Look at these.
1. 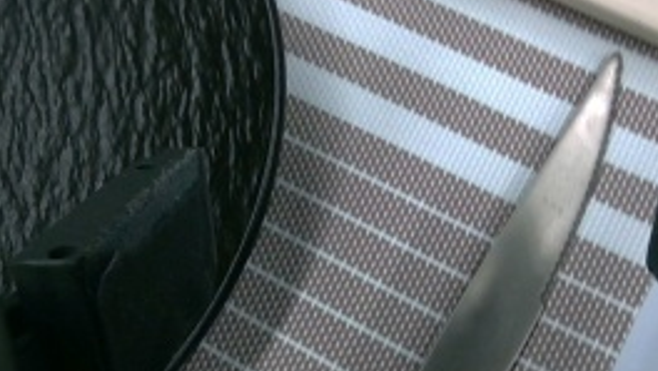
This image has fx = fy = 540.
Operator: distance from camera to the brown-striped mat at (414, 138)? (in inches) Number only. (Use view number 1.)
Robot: 6.2
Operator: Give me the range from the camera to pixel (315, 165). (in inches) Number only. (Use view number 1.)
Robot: 6.4
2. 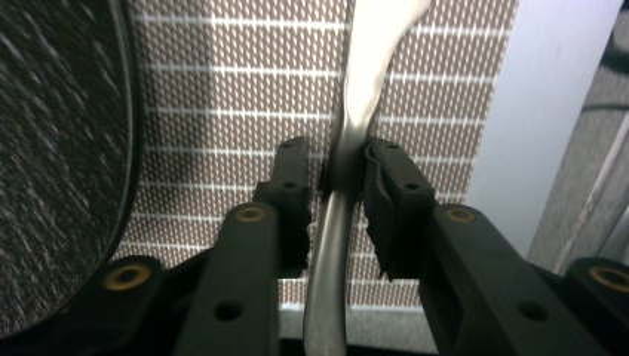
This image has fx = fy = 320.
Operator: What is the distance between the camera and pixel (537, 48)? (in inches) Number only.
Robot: 3.6
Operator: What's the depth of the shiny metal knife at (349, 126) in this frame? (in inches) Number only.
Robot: 4.0
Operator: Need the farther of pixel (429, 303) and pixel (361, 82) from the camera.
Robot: pixel (361, 82)
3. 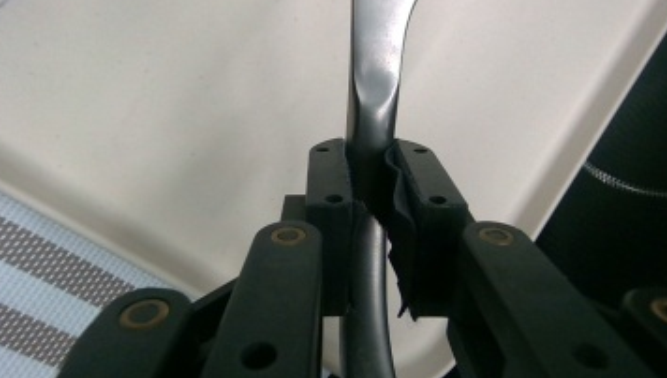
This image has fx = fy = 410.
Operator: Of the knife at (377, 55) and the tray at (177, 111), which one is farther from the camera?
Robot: tray
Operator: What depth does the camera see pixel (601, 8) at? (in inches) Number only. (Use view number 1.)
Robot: 5.8
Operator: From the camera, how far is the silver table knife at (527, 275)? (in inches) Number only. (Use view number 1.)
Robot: 5.6
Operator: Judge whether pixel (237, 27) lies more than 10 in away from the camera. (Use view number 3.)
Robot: no
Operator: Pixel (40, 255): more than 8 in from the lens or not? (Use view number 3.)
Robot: no
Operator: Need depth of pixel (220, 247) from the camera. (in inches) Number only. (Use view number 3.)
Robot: 5.6
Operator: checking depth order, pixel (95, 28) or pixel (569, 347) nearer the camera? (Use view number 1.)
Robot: pixel (569, 347)
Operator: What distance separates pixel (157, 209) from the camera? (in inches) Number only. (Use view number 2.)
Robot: 4.6
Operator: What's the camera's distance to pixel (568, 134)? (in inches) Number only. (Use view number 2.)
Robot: 4.0
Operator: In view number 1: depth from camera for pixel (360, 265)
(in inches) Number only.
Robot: 6.0
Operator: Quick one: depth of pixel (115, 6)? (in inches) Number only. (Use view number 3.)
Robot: 4.8
